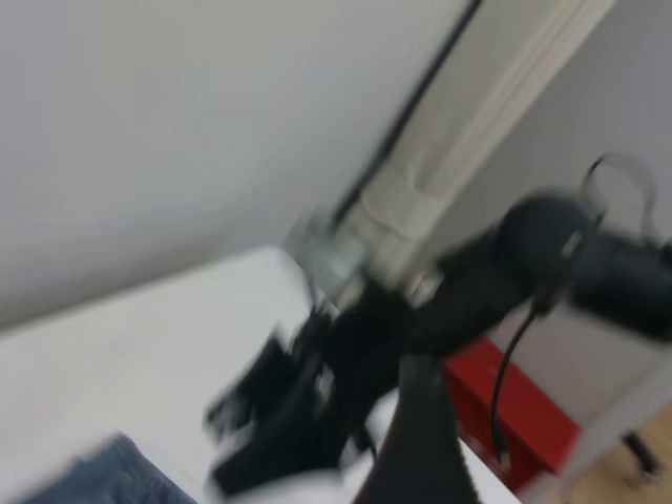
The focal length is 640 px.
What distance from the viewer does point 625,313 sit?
16.01 inches

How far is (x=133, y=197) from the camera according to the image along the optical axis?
2.544ft

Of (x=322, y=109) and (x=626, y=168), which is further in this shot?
(x=626, y=168)

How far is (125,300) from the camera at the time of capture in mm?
752

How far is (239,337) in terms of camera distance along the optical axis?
809mm

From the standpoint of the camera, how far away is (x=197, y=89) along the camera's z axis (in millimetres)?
714

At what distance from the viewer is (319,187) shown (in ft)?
3.982

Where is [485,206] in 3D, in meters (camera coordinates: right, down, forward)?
(0.326, -0.122, 1.472)

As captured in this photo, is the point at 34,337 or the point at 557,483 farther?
the point at 557,483

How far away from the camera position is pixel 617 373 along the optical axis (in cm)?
140.2

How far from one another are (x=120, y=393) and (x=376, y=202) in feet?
2.535

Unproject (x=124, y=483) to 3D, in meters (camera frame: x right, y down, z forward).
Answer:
(-0.194, 0.199, 0.576)

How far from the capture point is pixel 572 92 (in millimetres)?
1306

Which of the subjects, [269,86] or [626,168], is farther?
[626,168]

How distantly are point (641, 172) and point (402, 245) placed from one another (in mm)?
483

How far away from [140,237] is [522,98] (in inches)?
28.78

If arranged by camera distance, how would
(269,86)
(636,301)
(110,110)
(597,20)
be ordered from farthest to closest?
(597,20), (269,86), (110,110), (636,301)

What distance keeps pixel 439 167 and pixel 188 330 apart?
64.8 cm

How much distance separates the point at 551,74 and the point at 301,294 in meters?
0.622

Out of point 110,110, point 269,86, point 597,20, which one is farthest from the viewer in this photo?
point 597,20

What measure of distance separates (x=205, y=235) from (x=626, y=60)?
2.808ft

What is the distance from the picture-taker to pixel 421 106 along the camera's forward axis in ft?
4.096

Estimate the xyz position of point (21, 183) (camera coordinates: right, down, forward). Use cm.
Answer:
(-30.5, -7.3, 61.7)
